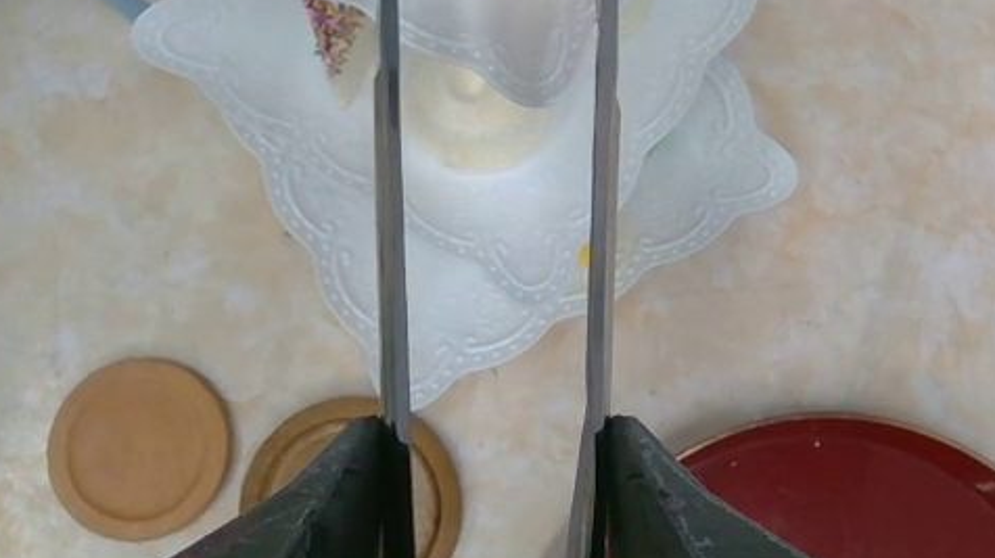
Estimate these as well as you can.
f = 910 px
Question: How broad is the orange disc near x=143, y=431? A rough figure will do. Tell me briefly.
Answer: The orange disc near x=143, y=431: about 90 millimeters.

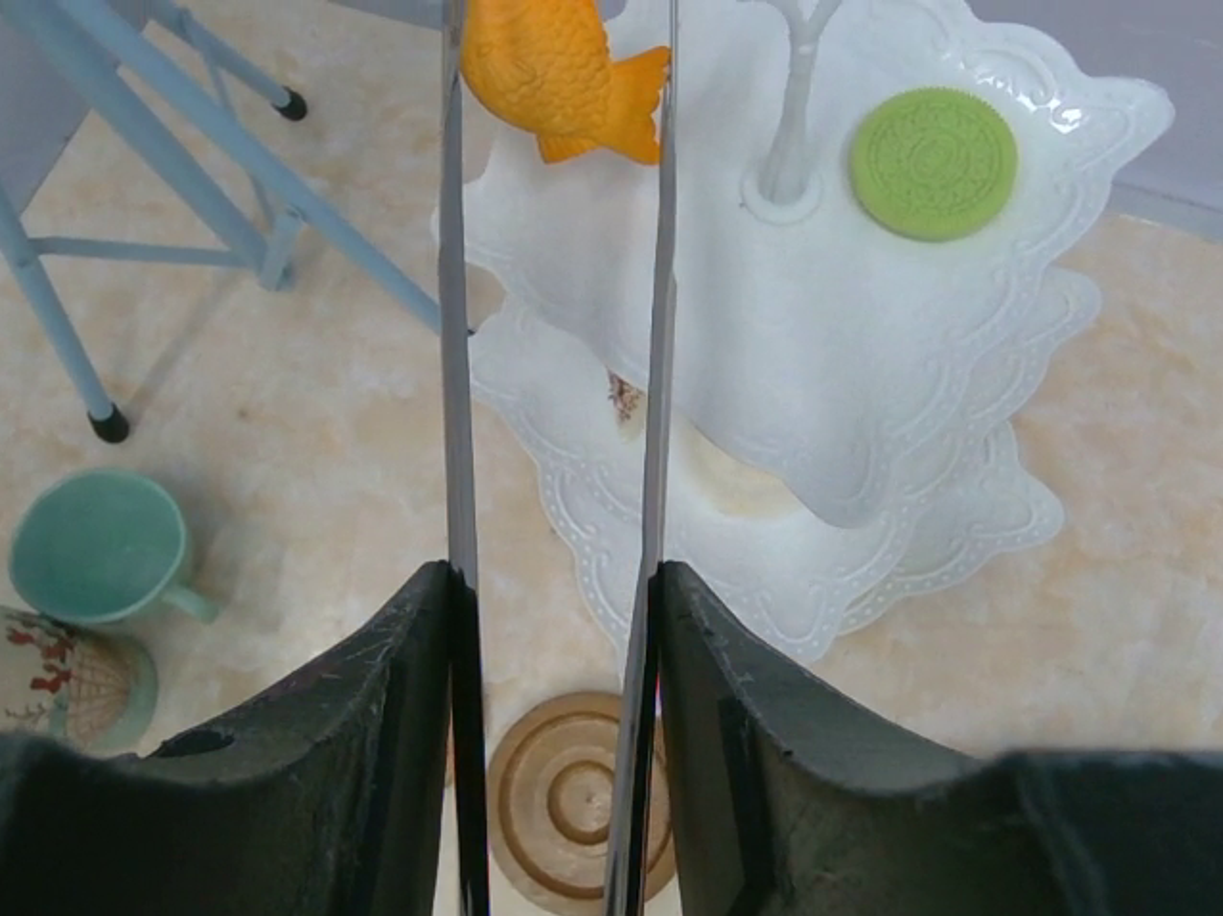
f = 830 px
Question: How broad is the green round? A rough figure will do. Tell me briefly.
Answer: The green round: about 43 millimeters.

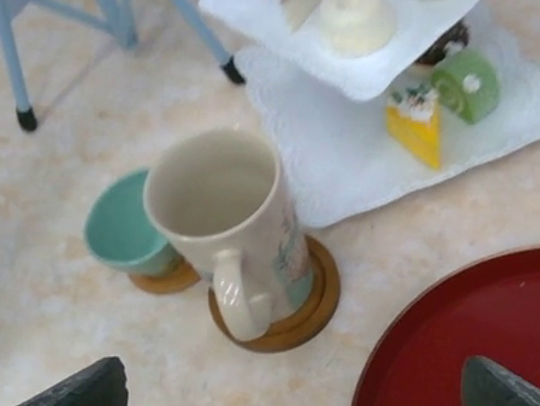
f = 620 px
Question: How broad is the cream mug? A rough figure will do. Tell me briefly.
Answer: The cream mug: about 76 millimeters.

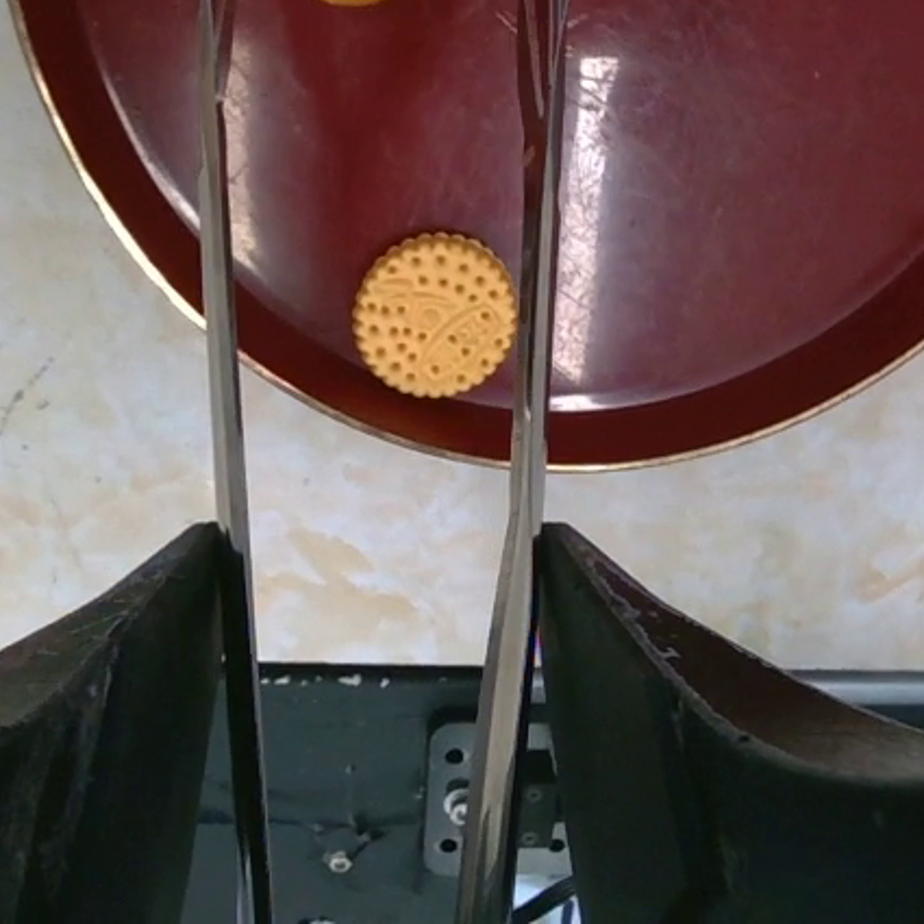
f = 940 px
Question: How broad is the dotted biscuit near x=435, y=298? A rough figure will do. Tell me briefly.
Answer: The dotted biscuit near x=435, y=298: about 47 millimeters.

